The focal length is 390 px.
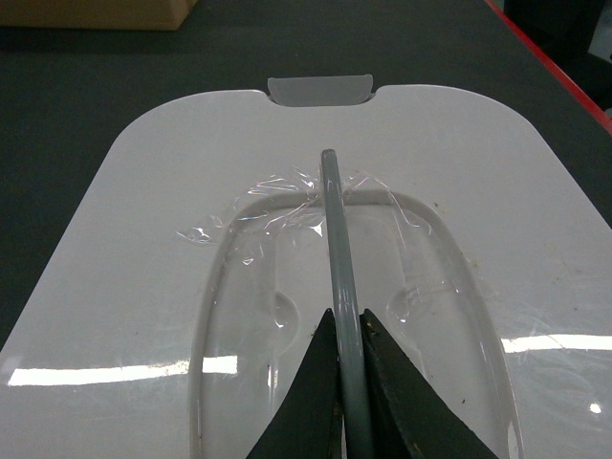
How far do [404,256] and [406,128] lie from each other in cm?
8.1

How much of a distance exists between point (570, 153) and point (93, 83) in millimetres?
714

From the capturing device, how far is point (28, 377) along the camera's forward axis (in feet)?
0.38

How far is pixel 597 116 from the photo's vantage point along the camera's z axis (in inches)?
22.56

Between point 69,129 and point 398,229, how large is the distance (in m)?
0.55

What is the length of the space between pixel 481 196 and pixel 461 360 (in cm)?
7.7

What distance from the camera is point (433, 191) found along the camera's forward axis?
0.17m

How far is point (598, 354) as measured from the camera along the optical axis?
121 mm

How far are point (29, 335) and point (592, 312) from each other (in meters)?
0.19

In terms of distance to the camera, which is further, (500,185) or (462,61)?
(462,61)

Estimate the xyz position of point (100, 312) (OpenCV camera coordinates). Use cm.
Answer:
(-7.3, 2.5, 13.1)

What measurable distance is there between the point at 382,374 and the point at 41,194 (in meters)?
0.49

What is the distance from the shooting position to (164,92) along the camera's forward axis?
59.9cm

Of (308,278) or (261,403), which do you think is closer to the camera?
(261,403)

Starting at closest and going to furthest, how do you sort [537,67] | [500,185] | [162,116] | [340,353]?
[340,353] < [500,185] < [162,116] < [537,67]

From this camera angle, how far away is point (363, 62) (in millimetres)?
684

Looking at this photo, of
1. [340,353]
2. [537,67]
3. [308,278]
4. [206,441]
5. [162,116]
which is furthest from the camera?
[537,67]

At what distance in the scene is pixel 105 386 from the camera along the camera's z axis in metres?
0.11

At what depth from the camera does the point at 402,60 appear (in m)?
0.70

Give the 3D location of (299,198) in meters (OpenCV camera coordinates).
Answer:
(-0.007, -0.017, 0.167)

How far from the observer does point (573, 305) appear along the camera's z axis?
0.13 m

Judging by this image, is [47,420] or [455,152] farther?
[455,152]

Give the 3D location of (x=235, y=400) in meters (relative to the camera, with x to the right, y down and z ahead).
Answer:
(-0.023, 0.048, 0.114)
